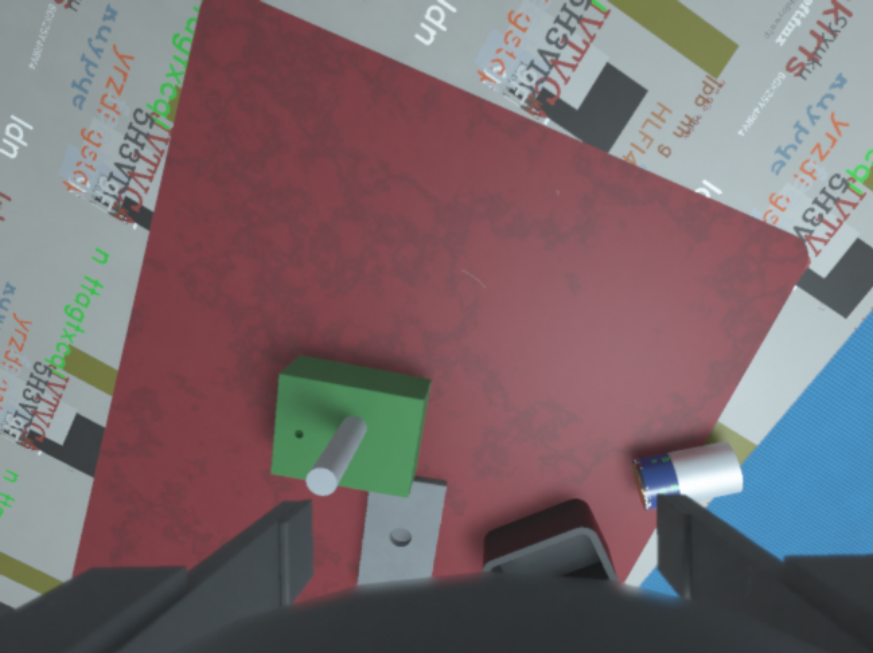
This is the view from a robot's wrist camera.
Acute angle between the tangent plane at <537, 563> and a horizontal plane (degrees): 0°
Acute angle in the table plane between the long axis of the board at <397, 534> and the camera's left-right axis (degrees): 82°
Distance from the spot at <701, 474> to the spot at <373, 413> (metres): 0.206 metres
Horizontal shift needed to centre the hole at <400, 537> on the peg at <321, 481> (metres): 0.098 metres
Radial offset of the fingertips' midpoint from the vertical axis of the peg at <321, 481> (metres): 0.100 metres
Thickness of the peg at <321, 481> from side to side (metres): 0.015 metres
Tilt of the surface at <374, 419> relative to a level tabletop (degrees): 0°
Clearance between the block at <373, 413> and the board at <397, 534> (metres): 0.004 metres
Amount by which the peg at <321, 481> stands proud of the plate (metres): 0.067 metres
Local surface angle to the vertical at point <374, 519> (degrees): 90°
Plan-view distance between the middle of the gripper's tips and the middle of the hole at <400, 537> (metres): 0.165 metres
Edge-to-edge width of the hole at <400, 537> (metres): 0.016 metres
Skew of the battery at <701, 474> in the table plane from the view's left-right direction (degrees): 15°
